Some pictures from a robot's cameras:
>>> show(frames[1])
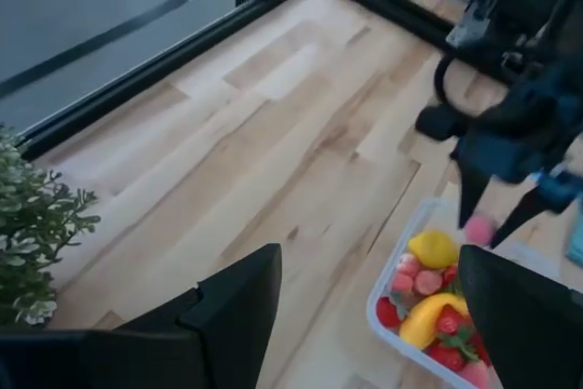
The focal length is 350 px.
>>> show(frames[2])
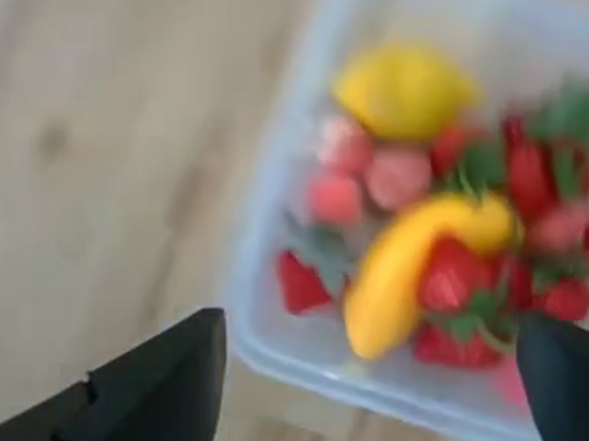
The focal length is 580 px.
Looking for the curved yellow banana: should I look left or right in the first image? Right.
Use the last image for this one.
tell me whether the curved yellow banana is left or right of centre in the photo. Right.
